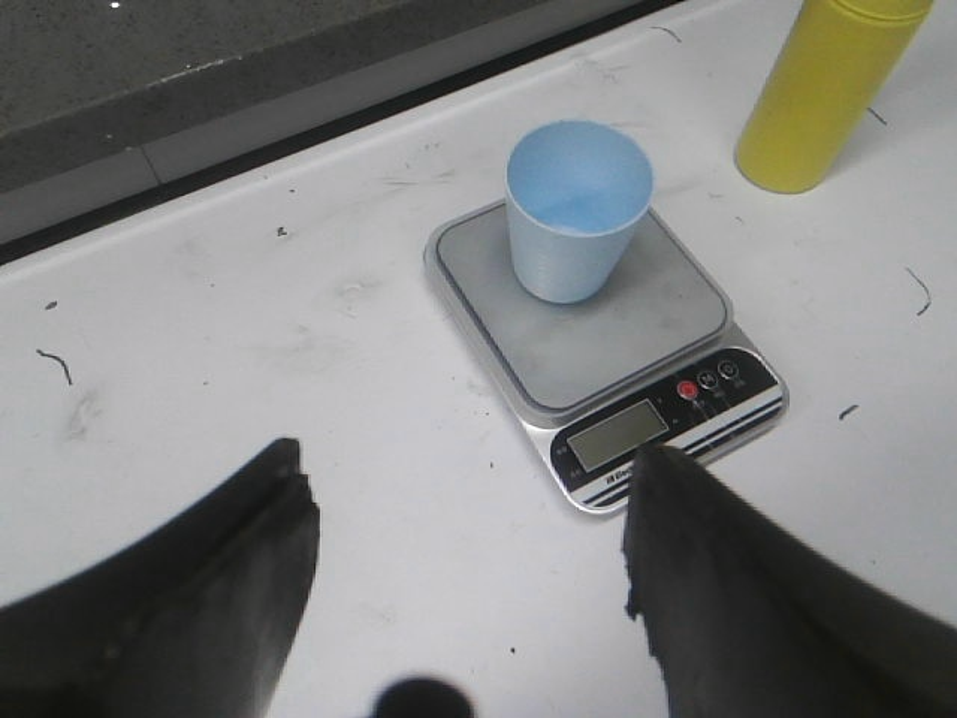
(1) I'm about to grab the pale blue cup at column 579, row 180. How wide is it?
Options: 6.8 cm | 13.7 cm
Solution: 6.8 cm
